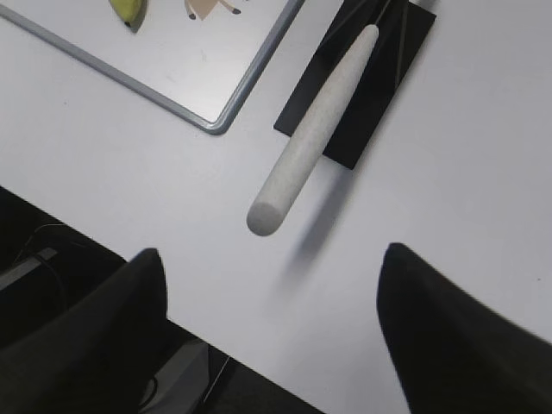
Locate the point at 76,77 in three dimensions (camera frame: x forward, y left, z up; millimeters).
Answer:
(377, 178, 100)

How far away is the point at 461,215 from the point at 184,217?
238 millimetres

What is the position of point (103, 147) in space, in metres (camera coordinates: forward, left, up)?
(0.372, 0.152, 0.037)

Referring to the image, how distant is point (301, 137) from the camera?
22.1 cm

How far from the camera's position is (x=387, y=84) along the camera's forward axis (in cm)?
35.4

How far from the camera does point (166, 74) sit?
37.1cm

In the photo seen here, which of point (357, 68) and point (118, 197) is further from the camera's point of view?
point (118, 197)

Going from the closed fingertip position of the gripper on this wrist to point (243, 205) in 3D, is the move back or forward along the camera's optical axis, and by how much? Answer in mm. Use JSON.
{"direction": "forward", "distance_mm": 246}

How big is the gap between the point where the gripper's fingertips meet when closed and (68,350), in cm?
6.0

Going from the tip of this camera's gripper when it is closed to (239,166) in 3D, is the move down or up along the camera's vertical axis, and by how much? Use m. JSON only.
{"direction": "up", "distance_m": 0.046}

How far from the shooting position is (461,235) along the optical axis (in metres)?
0.36

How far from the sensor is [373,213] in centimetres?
36.6

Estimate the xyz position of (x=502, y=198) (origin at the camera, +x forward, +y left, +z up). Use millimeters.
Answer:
(366, -193, -7)

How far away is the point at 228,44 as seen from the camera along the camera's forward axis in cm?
37.3

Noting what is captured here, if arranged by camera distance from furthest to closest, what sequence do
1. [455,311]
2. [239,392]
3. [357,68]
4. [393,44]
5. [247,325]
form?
[239,392], [247,325], [393,44], [357,68], [455,311]

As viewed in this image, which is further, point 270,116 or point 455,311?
point 270,116

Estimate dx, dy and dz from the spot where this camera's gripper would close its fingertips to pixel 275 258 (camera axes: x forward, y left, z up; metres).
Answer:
(0.242, 0.001, -0.033)

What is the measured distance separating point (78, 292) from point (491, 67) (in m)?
0.50

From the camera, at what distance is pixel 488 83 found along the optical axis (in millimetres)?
375

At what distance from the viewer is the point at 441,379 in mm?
83

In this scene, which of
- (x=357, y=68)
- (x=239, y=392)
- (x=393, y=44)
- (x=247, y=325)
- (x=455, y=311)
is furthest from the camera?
(x=239, y=392)

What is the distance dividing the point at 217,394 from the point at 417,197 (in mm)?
788

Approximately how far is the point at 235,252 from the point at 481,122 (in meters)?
0.24

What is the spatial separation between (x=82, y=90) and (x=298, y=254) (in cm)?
23.9

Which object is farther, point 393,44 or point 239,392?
point 239,392

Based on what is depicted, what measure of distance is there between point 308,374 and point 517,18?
1.183ft

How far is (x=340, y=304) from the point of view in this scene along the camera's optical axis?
1.178ft
